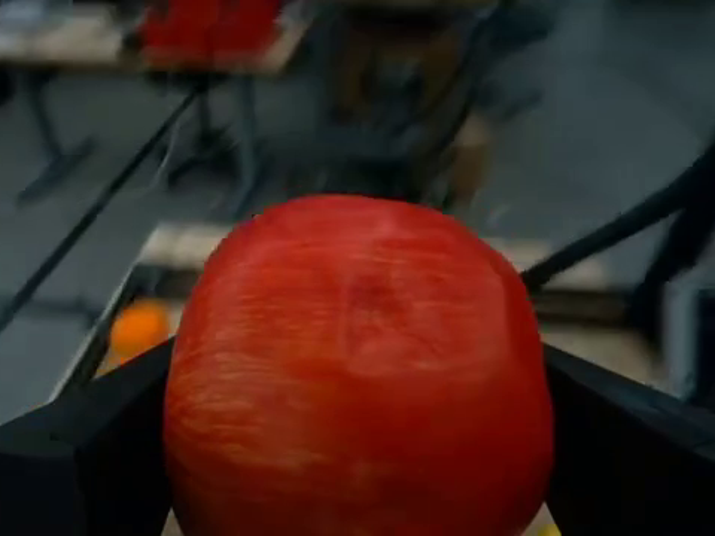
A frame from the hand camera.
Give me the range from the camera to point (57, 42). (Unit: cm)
About 248.1 centimeters

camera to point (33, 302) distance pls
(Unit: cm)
About 200.5 centimeters

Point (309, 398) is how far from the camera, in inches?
About 2.7 inches

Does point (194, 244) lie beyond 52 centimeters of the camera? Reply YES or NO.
YES

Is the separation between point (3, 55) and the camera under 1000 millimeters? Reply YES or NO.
NO

